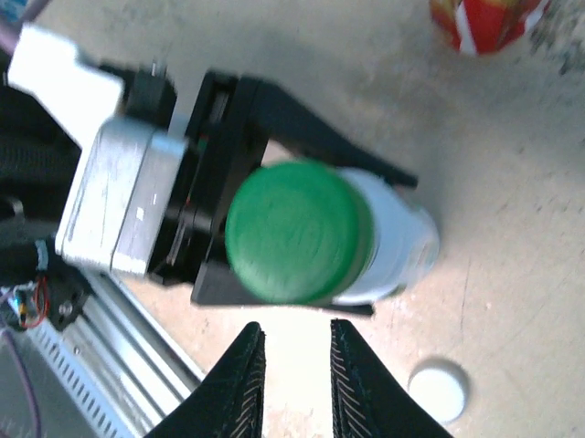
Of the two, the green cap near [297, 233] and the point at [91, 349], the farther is the point at [91, 349].
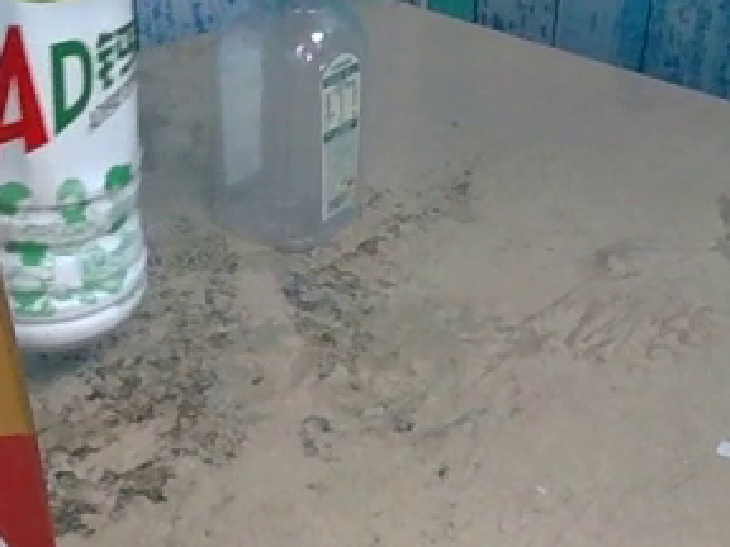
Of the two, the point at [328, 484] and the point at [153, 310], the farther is the point at [153, 310].
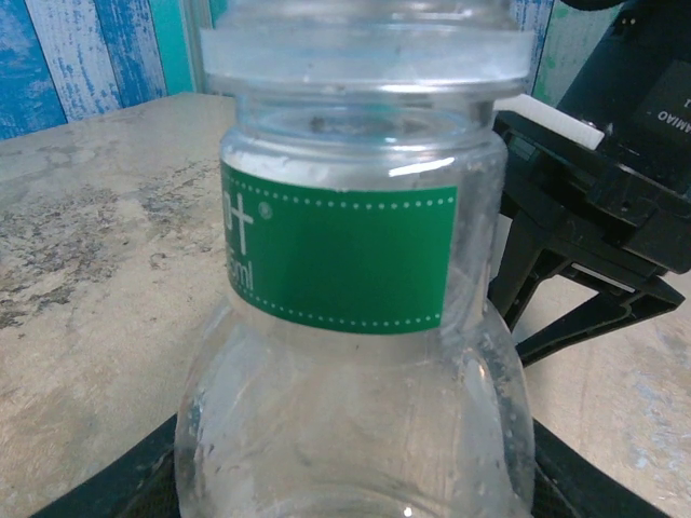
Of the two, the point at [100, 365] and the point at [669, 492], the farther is the point at [100, 365].
